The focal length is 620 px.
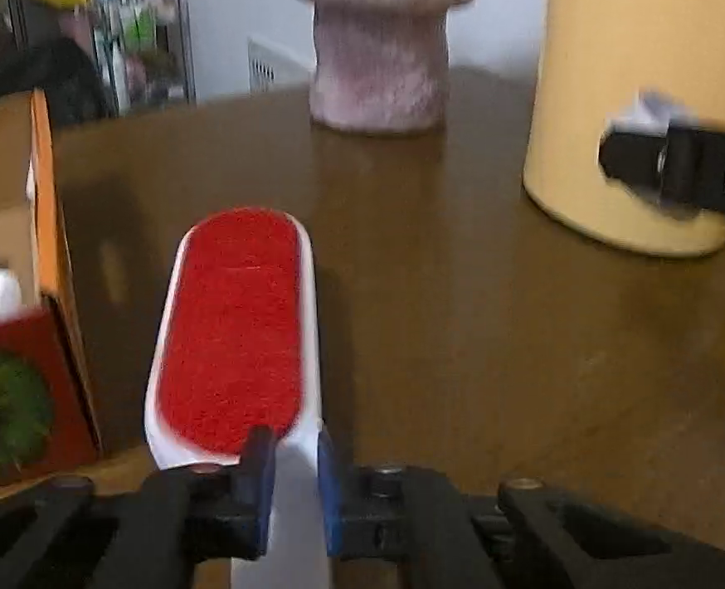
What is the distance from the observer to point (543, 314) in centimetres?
27.8

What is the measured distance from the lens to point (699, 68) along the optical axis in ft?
0.860

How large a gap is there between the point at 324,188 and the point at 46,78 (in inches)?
46.07

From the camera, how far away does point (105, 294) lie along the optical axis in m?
0.278

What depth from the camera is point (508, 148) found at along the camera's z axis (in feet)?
1.430

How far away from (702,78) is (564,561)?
0.281 m

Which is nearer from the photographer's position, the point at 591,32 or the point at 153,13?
the point at 591,32

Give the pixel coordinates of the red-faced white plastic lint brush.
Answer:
[236,346]

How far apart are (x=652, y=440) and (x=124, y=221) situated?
0.954 ft

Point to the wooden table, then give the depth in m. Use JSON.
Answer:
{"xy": [550, 365], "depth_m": 0.250}

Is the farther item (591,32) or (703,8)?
(591,32)

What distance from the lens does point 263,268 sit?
0.662 feet

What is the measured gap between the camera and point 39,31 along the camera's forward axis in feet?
7.704

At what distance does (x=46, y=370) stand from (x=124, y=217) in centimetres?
19.1

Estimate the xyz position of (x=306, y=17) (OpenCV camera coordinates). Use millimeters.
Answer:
(-98, -525, 1096)

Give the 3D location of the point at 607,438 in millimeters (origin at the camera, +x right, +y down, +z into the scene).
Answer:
(94, 54, 218)

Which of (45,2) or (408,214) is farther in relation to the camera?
(45,2)

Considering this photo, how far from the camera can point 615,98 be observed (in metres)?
0.290

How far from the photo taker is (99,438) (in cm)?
19.8
